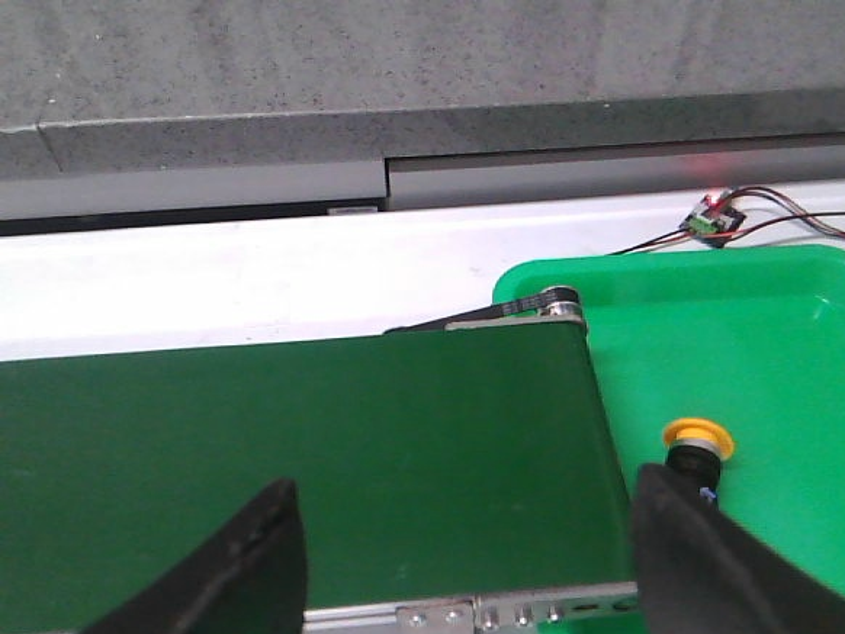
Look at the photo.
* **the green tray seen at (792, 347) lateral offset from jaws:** right by 0.213 meters
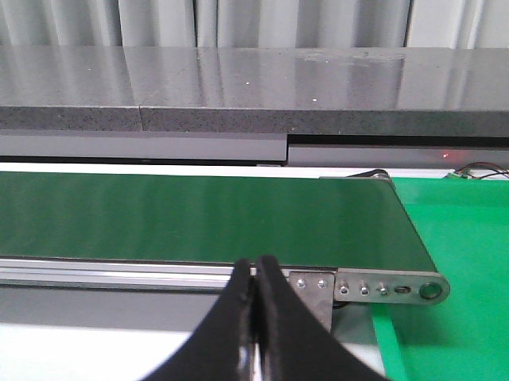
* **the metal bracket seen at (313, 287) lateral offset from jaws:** right by 0.043 meters
